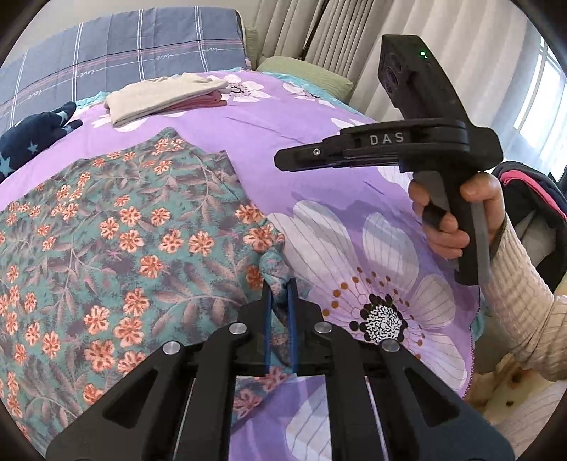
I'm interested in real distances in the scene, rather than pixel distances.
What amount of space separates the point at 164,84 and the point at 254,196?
354mm

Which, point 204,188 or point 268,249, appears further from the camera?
point 204,188

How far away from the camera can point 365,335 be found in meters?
0.135

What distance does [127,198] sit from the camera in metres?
0.154

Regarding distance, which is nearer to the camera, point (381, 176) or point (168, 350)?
point (168, 350)

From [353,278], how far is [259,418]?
4.73 inches

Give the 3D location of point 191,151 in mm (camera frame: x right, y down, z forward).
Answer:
(-93, -82, 202)

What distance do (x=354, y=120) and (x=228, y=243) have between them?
404 millimetres

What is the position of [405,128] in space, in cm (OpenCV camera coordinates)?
(6.7, -5.5, 9.5)

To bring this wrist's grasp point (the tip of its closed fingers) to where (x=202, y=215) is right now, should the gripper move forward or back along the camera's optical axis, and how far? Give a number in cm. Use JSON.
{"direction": "forward", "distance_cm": 2.5}

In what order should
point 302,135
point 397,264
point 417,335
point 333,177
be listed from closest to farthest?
point 417,335 → point 397,264 → point 333,177 → point 302,135

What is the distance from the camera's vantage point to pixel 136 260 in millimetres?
122

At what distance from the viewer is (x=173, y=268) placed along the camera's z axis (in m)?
0.125

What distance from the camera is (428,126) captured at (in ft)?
0.282

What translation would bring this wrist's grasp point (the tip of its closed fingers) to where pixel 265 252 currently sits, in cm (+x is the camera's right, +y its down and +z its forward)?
(-1.1, -2.1, 1.3)

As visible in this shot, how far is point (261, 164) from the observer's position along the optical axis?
21.9 centimetres

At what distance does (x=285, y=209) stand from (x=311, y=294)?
7.7 cm

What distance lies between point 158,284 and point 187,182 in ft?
0.314

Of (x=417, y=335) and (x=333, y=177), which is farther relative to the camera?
(x=333, y=177)

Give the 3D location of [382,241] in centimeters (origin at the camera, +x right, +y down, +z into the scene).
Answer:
(9.8, 1.0, 19.7)

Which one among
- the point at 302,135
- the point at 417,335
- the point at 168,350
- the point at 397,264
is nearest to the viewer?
the point at 168,350

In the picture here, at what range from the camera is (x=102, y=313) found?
94 mm

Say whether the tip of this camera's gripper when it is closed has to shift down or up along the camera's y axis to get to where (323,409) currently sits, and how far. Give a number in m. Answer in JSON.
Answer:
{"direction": "down", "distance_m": 0.070}

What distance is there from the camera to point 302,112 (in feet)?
1.233

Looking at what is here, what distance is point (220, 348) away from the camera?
67mm

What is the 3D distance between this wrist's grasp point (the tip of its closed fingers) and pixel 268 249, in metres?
0.029

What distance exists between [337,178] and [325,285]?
134 millimetres
